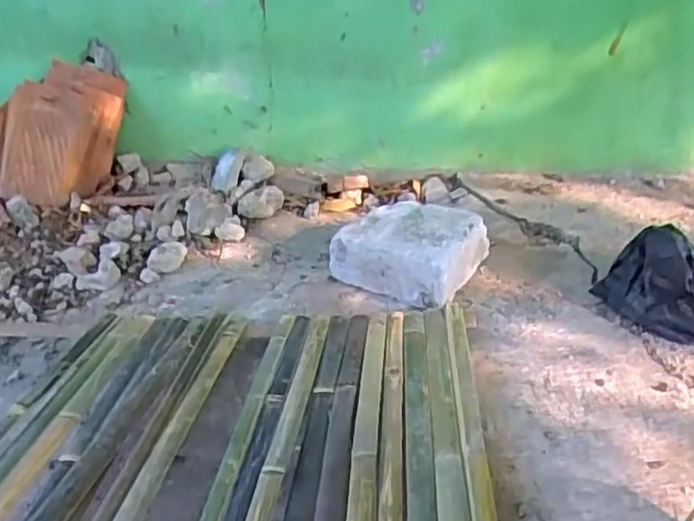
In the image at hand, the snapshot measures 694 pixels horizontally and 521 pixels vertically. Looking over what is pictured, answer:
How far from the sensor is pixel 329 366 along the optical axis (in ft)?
3.15

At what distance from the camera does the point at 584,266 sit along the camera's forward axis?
119.4cm

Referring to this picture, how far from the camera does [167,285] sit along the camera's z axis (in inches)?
50.62

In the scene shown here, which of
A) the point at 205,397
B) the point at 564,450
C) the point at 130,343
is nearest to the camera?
the point at 564,450

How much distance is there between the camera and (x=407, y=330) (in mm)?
1025

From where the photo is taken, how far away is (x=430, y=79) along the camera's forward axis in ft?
4.59

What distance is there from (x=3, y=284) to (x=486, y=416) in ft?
3.20

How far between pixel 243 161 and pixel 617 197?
844 mm

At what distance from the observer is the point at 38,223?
4.786 feet

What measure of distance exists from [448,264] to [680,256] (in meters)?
0.36

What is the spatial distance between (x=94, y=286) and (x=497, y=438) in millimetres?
828

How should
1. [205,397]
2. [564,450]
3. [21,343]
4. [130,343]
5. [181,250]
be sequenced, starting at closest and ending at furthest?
[564,450] < [205,397] < [130,343] < [21,343] < [181,250]

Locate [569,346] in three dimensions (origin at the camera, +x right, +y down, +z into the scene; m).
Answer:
(0.341, 0.133, 1.004)

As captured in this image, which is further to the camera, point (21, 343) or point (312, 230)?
point (312, 230)

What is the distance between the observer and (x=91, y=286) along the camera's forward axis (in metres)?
1.28

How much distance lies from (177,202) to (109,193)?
23.4cm

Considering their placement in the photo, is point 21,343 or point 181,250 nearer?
point 21,343

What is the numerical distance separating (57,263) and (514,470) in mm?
982

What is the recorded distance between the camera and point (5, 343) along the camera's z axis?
3.761 feet

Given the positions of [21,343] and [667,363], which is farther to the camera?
[21,343]

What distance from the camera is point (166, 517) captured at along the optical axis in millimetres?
812

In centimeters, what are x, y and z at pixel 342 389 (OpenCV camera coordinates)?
(-0.7, 18.1, 91.5)

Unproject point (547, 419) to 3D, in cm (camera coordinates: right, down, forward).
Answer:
(27.2, 21.5, 88.4)
